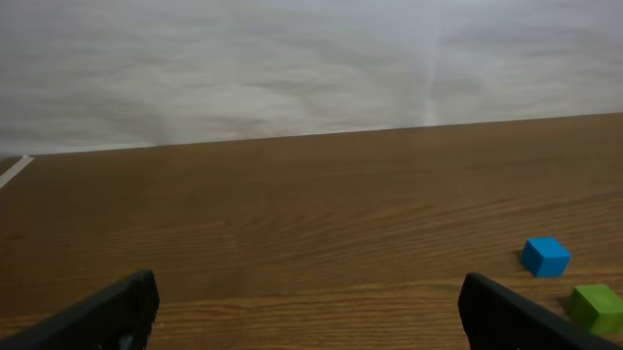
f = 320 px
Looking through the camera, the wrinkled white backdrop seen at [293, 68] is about 574 millimetres away.
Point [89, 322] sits 71 millimetres from the camera.
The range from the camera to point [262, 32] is 536 millimetres.
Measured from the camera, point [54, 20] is 490 millimetres away.
